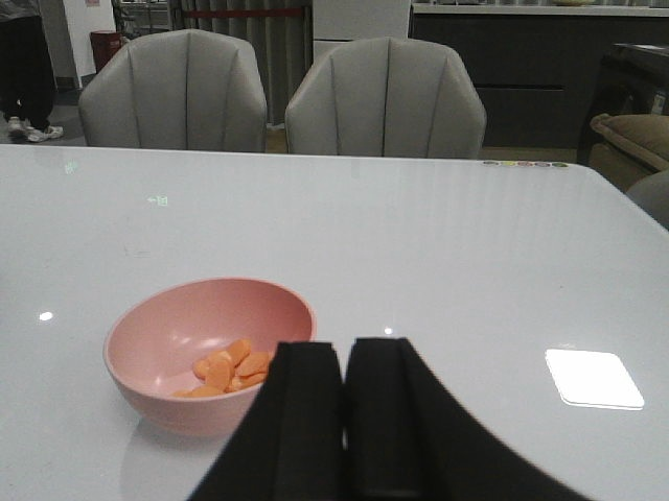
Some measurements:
How much distance lies between the point @ (225, 370) and the bowl @ (179, 360), point to point in meters? No need to be exact.
0.04 m.
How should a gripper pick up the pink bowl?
Grip it gently by the rim and keep it level so the pieces inside don't spill.
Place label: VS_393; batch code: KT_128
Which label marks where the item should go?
VS_393
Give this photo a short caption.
Pink bowl on a white table
whether point (427, 331) is farther from the viewer than point (615, 69)
No.
Depth of the point @ (225, 370) from the viewer in meters? No need to be exact.
0.37 m.
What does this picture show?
A pink bowl holding some orange pieces sits on a shiny white table, with two grey chairs behind it and a dark gripper in front.
